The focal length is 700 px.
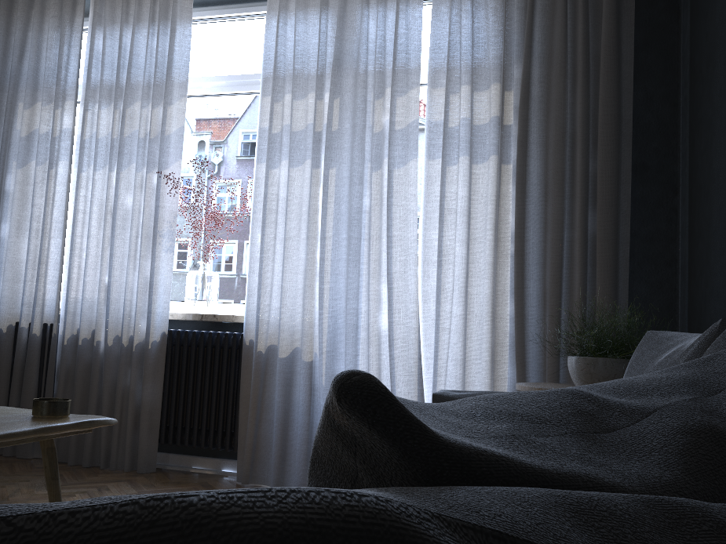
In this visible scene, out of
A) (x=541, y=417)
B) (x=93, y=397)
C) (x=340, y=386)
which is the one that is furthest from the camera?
(x=93, y=397)

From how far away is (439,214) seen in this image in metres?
3.28

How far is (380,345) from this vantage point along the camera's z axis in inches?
129

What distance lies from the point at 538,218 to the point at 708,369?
8.56 ft

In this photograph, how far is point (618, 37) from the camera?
10.4 ft

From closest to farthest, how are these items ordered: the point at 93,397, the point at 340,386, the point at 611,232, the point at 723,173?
the point at 340,386
the point at 723,173
the point at 611,232
the point at 93,397

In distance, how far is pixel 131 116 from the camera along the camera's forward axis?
12.5 feet

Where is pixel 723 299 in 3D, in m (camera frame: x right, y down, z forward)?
(1.21, 0.09, 2.34)

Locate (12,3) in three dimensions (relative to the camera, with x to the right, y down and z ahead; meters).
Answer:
(-2.10, -1.61, 4.17)

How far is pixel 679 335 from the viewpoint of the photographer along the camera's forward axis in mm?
1643

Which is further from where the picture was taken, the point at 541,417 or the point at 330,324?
the point at 330,324

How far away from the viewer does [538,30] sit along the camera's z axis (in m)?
3.29

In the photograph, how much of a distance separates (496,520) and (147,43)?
397cm

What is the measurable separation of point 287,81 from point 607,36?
5.14 feet

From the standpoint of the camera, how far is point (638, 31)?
3341mm

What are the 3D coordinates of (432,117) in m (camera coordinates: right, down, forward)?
(0.33, -0.75, 3.37)

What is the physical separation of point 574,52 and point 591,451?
10.2ft

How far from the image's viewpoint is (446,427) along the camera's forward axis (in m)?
0.45

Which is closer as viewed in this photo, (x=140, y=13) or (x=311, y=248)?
(x=311, y=248)

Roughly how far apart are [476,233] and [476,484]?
2906mm

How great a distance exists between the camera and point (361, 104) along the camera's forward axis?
3429mm

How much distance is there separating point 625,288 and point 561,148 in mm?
689

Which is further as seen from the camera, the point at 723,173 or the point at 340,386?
the point at 723,173
